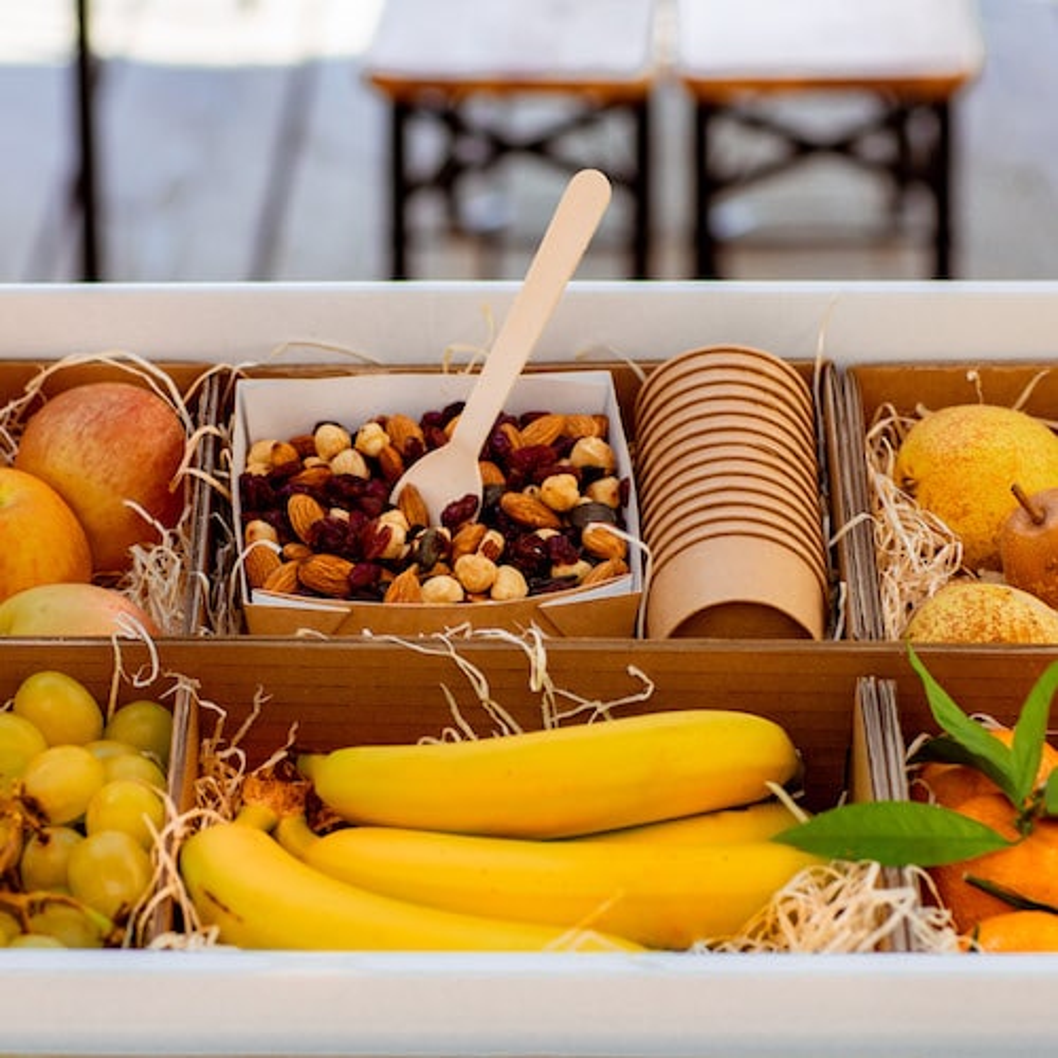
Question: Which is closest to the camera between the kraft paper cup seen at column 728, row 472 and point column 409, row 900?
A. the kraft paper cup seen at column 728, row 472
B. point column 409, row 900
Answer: B

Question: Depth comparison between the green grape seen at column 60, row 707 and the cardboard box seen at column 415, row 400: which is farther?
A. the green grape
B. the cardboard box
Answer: B

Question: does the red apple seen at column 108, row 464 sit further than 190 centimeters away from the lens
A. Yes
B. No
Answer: B

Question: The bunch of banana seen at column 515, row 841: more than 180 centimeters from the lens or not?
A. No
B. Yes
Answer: A

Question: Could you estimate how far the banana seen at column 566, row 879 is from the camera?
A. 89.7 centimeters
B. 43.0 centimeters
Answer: A

